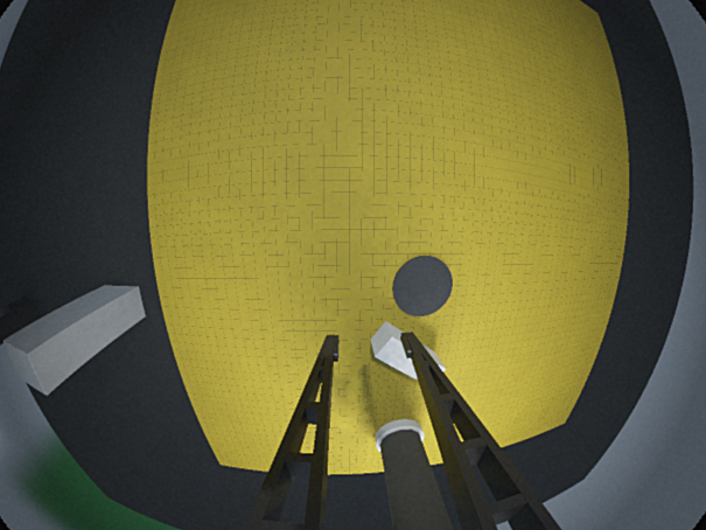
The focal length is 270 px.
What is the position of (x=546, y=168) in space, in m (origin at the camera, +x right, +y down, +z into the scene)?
(0.307, -0.153, 0.328)

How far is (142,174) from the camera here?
3.411 ft

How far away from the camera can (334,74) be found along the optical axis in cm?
28.3

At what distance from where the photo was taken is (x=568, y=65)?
0.921 feet

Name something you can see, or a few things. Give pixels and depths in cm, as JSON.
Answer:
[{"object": "block", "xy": [393, 349], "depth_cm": 32.8}, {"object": "coaster", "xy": [423, 285], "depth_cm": 35.4}]

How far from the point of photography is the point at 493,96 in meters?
0.299

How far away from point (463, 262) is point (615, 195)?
1.330 ft

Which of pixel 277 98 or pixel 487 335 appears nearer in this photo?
pixel 277 98

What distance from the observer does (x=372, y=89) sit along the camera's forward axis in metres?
0.292

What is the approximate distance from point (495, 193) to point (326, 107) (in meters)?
0.256

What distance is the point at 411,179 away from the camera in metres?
0.323

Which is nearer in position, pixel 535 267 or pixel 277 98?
pixel 277 98

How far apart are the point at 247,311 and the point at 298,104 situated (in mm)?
284

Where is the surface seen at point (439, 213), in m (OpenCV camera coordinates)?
(0.114, -0.068, 0.336)

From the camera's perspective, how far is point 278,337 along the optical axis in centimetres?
36.4

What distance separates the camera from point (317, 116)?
297 millimetres

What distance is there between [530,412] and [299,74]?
0.775m

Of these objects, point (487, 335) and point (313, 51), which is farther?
point (487, 335)
